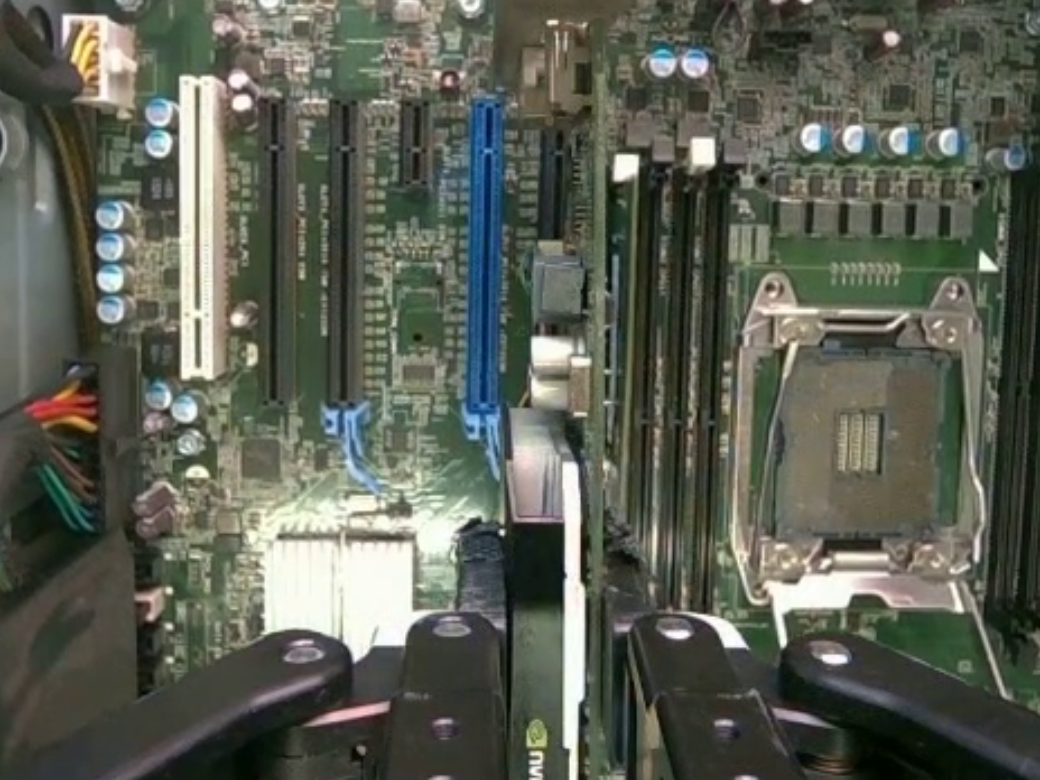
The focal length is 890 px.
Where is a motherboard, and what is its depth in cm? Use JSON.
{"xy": [413, 361], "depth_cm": 26.5}
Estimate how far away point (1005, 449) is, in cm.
26.9
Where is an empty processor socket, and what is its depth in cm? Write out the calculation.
Position in the image: (859, 444)
Edge pixels: (857, 538), (866, 352)
Size in pixels = √((866 - 857)² + (538 - 352)²) = 186 px
Actual size ≈ 5.7 cm
Depth = focal length × actual size / size in pixels = 890 × 5.7 / 186 = 27.3 cm
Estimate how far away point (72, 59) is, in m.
0.226
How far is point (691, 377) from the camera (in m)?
0.267
